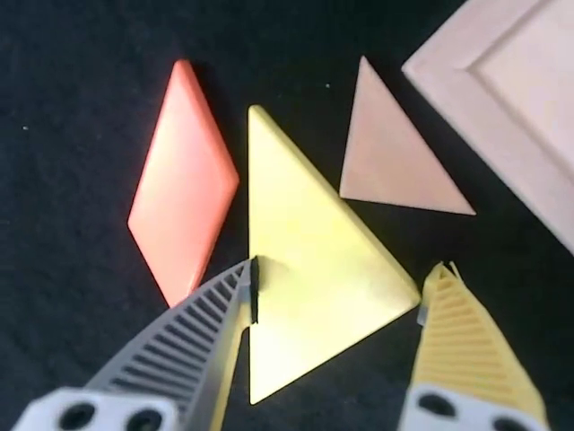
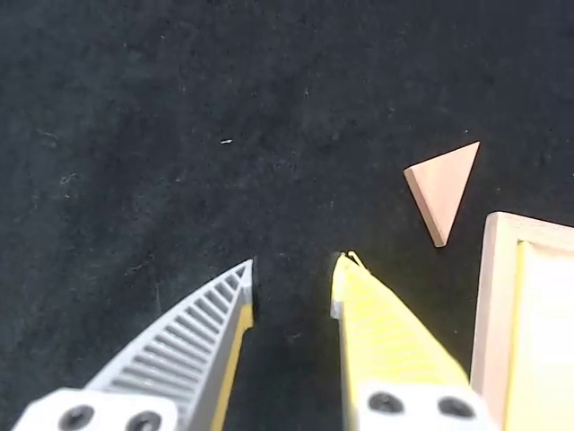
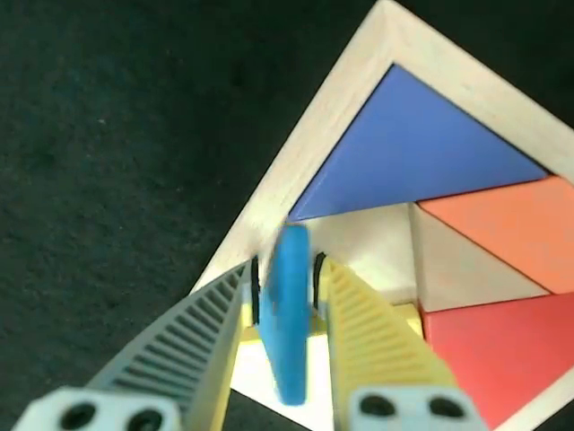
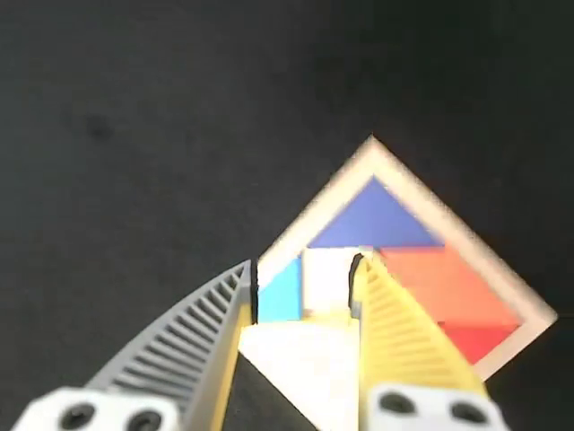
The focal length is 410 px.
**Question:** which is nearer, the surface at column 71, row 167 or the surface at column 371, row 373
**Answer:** The surface at column 371, row 373.

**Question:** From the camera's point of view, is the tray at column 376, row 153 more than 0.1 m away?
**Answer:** Yes.

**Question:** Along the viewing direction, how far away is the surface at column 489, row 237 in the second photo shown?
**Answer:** Approximately 0.168 m.

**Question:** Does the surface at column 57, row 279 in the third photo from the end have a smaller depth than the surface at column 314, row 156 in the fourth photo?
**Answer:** Yes.

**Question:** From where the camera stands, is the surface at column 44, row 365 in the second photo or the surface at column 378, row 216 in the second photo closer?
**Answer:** The surface at column 44, row 365 in the second photo.

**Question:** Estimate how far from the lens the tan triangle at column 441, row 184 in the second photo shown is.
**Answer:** Approximately 0.166 m.

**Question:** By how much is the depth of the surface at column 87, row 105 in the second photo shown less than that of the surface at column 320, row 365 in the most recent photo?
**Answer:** 0.054 m.

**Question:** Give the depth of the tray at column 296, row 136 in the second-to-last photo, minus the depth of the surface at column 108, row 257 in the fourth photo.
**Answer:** -0.100 m.

